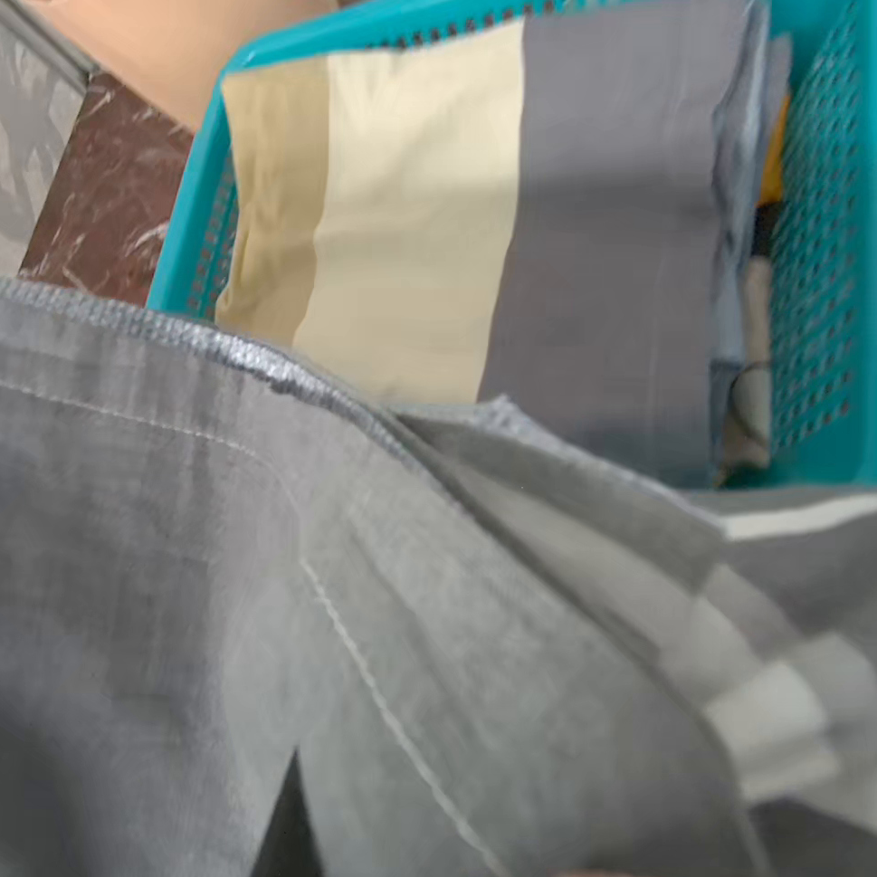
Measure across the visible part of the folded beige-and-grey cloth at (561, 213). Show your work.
Real size ≈ 27.2 cm
Endpoints: (233, 160), (750, 244)
Size in pixels = √((750 - 233)² + (244 - 160)²) = 524 px
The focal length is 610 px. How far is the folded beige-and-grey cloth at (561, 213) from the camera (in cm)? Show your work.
Distance = focal length × real size / size in pixels = 610 × 27.2 / 524 = 31.7 cm
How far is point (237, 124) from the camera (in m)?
0.35
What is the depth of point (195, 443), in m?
0.13
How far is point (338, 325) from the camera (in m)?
0.36
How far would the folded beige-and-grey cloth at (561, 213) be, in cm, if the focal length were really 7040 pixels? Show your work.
Distance = focal length × real size / size in pixels = 7040 × 27.2 / 524 = 365.4 cm
